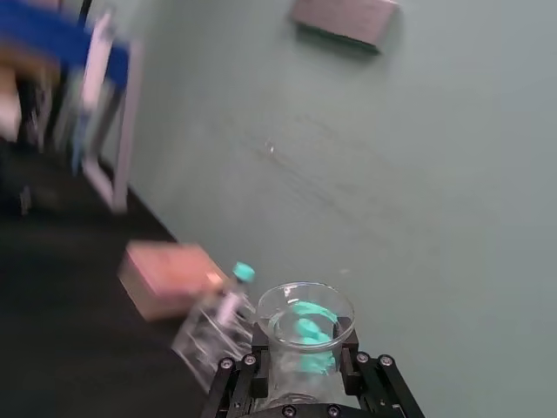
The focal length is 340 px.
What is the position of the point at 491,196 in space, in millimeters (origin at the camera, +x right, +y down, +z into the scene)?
(362, -23, 578)

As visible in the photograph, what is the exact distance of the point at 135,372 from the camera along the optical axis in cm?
34.8

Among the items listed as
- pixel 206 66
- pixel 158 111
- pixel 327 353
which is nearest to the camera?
pixel 327 353

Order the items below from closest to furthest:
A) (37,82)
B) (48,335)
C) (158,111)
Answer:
(48,335) → (158,111) → (37,82)

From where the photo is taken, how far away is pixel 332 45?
2.555 feet

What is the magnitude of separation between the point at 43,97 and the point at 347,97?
1439 millimetres

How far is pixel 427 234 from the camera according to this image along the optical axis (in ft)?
2.083

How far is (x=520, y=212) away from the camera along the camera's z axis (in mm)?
553

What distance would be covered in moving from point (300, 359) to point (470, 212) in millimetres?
566

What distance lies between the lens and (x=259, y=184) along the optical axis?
0.881 meters

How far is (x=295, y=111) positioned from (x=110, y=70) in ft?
1.385

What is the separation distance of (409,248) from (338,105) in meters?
0.343

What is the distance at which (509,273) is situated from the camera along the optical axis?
556mm

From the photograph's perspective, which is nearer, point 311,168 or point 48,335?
point 48,335

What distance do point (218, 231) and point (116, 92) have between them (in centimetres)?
46.5

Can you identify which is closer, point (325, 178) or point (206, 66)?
point (325, 178)

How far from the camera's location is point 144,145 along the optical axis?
121.5 cm

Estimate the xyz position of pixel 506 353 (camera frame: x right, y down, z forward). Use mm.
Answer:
(371, 235, 552)

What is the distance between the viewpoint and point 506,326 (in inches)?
21.80

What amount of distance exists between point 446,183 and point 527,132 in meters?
0.143

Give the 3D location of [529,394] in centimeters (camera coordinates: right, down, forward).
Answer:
(39.3, 28.8, 53.2)

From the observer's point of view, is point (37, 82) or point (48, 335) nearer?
point (48, 335)

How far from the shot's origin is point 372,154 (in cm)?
70.6
